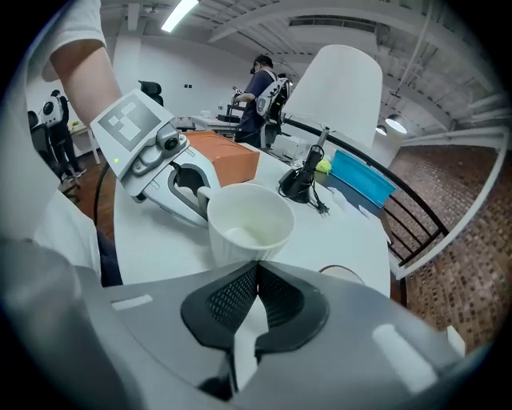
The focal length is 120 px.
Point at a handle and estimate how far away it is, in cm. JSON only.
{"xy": [205, 192], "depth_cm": 14.4}
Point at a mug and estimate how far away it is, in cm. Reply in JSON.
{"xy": [251, 223], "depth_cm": 17.3}
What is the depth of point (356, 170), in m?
0.58
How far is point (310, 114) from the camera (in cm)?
16.9
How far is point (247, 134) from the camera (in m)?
1.09
